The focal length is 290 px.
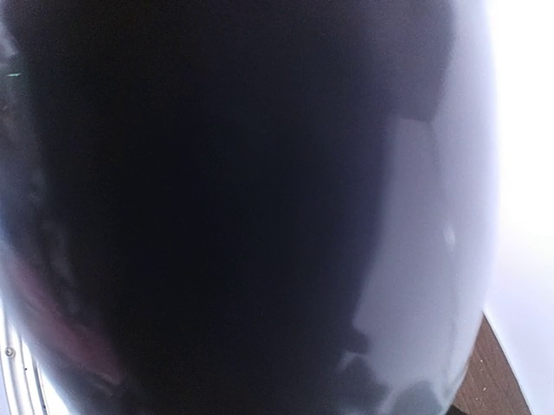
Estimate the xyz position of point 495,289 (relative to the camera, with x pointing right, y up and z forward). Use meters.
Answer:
(0.475, -0.185, 0.513)

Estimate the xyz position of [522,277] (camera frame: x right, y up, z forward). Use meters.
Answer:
(0.507, -0.150, 0.460)

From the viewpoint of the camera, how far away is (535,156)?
0.424 m

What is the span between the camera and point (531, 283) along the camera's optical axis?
0.440 meters

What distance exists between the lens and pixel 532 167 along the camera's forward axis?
0.432 metres

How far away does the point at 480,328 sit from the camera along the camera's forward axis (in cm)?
47.7

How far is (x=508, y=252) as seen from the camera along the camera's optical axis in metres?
0.488

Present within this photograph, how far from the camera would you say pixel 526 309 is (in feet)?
1.470

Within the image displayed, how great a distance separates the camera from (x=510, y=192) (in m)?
0.478

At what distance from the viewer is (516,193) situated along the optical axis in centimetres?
46.7

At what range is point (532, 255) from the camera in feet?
1.447
